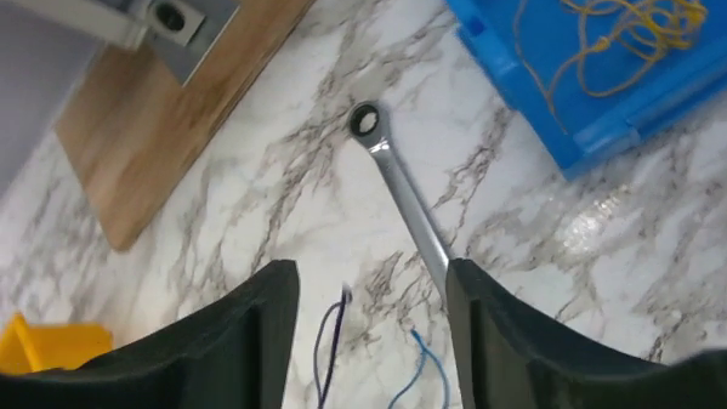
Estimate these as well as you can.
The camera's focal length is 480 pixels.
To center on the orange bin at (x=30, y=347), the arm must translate left.
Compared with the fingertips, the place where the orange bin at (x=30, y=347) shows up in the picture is lower.
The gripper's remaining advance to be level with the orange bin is 9.2 centimeters.
